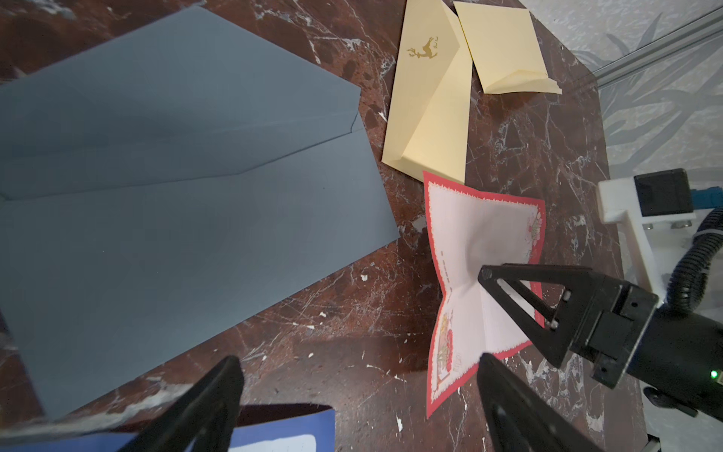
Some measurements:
Operator: If this image had been mistakenly mirrored left-to-right, on which side of the cream envelope seen at column 425, row 142 would the grey envelope seen at column 171, row 219 appear, right or left?
Robot: Right.
Operator: If you scanned the image starting at its right edge, which would you reach last, the grey envelope seen at column 171, row 219 or the cream envelope seen at column 425, row 142?
Robot: The grey envelope.
Operator: If the camera were focused on the grey envelope seen at column 171, row 219, would switching to the cream envelope seen at column 425, row 142 mean focusing farther away?
Robot: Yes.
Operator: If the photo were read like a map with north at the top, which of the cream envelope seen at column 425, row 142 or the grey envelope seen at column 171, row 219 would be further north?
Robot: The cream envelope.
